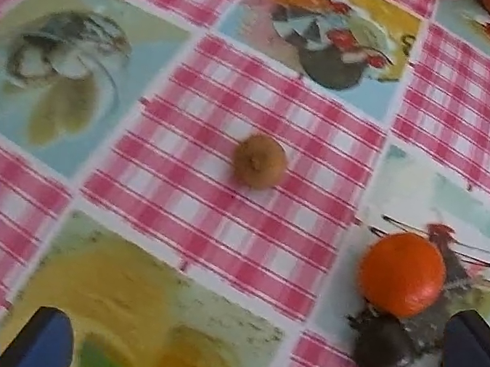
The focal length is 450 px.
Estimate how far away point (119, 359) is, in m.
0.173
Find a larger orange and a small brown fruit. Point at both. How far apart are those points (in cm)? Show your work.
Larger orange: at (400, 270), depth ≈ 18.5 cm
Small brown fruit: at (259, 159), depth ≈ 20.2 cm
Difference across the image ≈ 7.9 cm
Depth difference = 20.2 - 18.5 = 1.7 cm
Total distance = √(difference across the image² + depth difference²) = √(7.9² + 1.7²) = 8.1 cm
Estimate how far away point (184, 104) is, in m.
0.231
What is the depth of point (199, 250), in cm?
20.0
